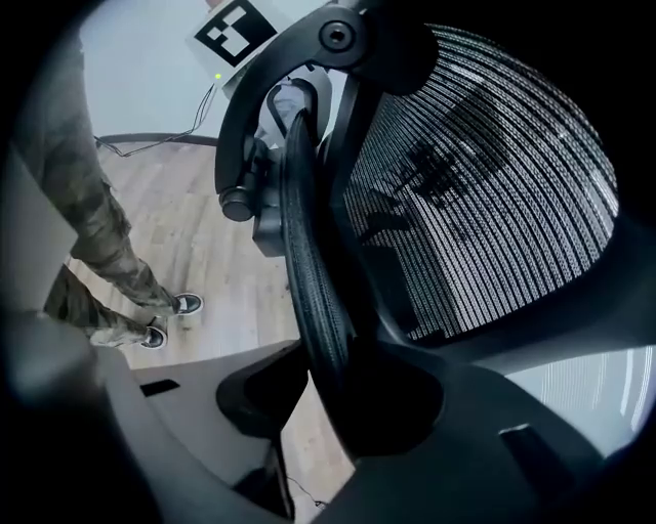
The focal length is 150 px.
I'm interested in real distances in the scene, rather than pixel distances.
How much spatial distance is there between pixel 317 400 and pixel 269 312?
1.987 feet

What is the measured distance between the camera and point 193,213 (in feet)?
2.734

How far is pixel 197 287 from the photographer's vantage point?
704 mm

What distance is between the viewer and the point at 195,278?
712 mm

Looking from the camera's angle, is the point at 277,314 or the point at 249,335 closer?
the point at 249,335

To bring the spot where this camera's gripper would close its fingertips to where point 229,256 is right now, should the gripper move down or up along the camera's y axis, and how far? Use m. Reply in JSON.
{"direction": "up", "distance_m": 0.082}

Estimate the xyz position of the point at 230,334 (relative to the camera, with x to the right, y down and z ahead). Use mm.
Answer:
(-534, 393, 701)

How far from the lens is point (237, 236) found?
0.940m

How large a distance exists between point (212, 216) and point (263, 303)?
700mm

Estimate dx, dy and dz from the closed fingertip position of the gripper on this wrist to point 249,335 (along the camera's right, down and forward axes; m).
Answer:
(-0.434, 0.355, 0.642)

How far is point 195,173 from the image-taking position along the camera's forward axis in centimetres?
93.6

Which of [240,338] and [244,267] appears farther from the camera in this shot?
[244,267]

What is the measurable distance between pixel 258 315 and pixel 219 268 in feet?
1.196

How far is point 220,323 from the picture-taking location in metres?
0.698

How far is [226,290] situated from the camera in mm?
781

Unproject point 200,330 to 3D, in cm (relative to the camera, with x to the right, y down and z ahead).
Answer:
(-67.5, 36.1, 63.0)

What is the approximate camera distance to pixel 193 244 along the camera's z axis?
77.1cm

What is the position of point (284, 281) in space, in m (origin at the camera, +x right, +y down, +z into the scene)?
(-0.297, 0.138, 0.985)

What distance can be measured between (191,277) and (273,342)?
0.597 meters

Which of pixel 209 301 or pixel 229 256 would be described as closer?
pixel 209 301

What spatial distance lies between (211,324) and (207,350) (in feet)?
0.448

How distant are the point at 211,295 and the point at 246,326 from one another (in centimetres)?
26.4

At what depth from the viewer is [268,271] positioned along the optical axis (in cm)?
95.5

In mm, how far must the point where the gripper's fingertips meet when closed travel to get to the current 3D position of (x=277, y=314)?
870
